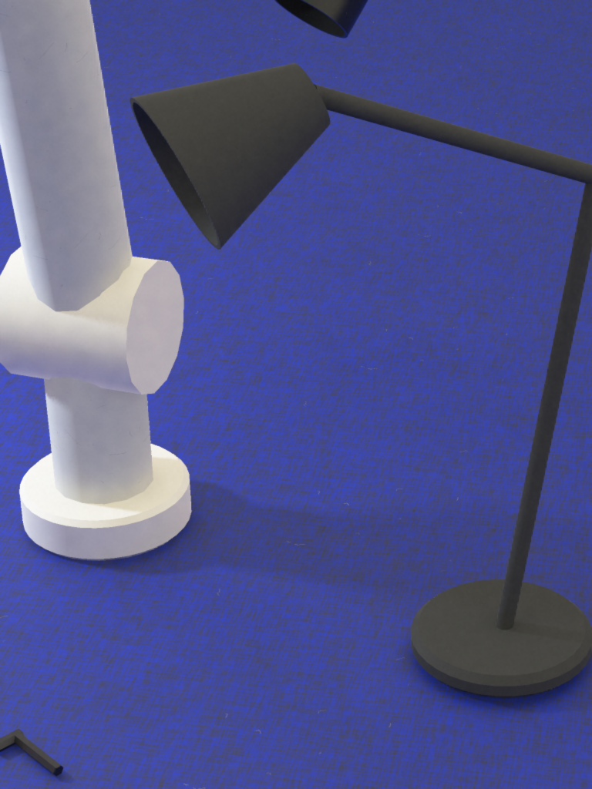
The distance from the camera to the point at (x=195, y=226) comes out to 2.03 metres.
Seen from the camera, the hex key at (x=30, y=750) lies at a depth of 1.29 metres.
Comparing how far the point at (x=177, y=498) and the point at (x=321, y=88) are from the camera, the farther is the point at (x=177, y=498).
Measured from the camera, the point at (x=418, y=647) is 1.36 metres away.
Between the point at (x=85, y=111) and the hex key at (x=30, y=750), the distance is 0.42 metres.
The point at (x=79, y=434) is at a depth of 1.47 metres.
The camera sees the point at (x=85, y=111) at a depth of 1.33 metres.
